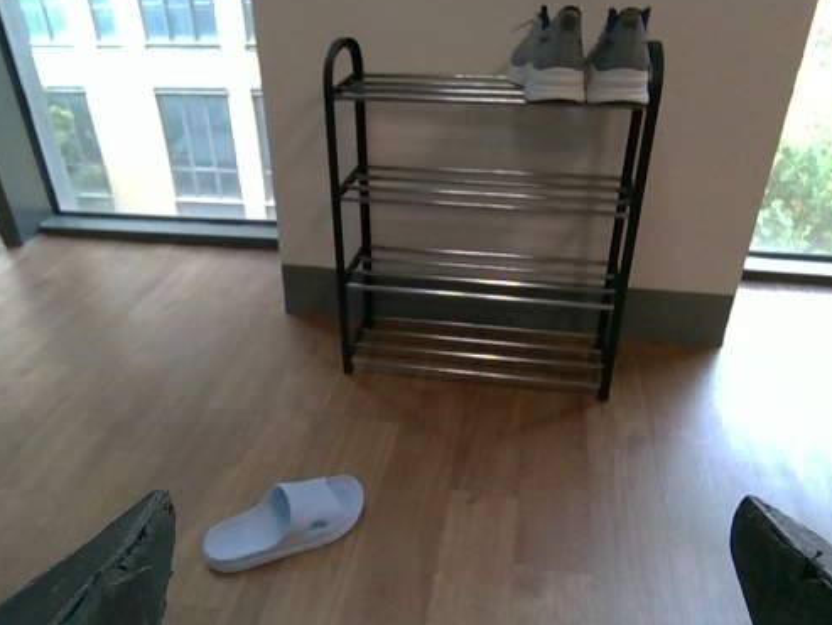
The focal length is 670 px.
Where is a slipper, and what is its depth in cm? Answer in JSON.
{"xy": [299, 516], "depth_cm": 85.3}
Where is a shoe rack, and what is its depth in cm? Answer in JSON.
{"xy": [478, 347], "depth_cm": 130.6}
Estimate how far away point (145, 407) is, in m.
1.145
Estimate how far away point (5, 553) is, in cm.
88.6
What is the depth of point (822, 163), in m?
1.403
